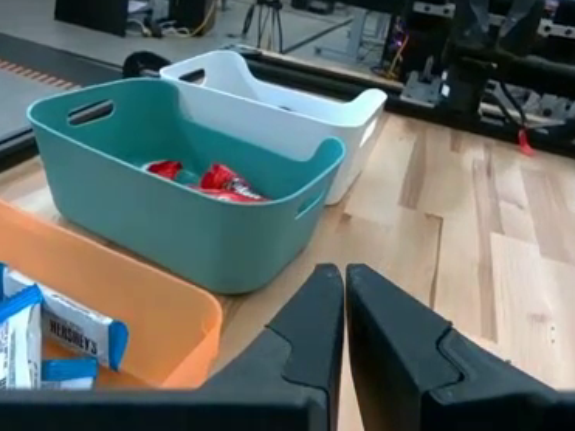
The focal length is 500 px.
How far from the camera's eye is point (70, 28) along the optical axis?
4016 mm

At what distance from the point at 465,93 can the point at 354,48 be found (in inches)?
157.81

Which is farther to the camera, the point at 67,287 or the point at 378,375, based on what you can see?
the point at 67,287

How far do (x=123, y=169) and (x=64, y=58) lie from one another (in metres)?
3.559

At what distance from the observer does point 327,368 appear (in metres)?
0.064

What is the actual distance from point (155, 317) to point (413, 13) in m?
0.433

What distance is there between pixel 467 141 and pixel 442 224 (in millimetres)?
245

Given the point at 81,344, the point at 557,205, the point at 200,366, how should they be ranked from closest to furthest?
the point at 200,366 → the point at 81,344 → the point at 557,205

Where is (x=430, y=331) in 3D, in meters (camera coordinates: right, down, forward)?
(0.021, 0.017, 0.074)

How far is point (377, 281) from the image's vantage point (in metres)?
0.095

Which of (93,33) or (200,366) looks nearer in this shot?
(200,366)

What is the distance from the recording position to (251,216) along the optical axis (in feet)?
0.917

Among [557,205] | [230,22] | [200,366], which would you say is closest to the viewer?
[200,366]

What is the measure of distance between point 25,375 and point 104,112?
9.41 inches

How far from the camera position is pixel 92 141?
40.1cm

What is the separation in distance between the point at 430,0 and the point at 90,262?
1.442 feet

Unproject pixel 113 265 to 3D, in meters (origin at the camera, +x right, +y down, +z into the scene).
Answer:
(-0.083, 0.024, 0.243)

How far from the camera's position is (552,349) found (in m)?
0.330

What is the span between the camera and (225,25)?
468.7 centimetres

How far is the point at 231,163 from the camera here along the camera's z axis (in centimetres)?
42.9

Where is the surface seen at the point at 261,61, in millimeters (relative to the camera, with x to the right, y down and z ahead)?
(-41, -245, 789)

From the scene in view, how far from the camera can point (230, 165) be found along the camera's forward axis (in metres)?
0.429

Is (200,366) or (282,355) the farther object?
(200,366)
